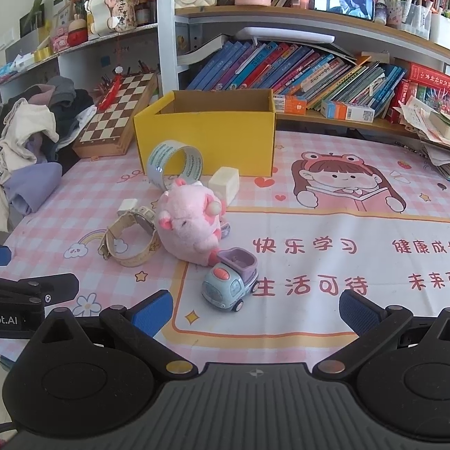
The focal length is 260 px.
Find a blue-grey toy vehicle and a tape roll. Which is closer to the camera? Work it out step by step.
Blue-grey toy vehicle: pixel (233, 277), depth: about 23.5 cm
Tape roll: pixel (164, 150), depth: about 34.9 cm
Compare the depths: 23.5 < 34.9
Closer to the camera: blue-grey toy vehicle
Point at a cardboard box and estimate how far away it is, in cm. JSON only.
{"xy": [231, 125], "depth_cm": 37.9}
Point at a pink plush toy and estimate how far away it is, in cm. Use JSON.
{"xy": [189, 210], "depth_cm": 22.3}
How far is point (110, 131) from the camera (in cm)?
49.6
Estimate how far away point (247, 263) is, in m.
0.261
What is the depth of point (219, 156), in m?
0.418
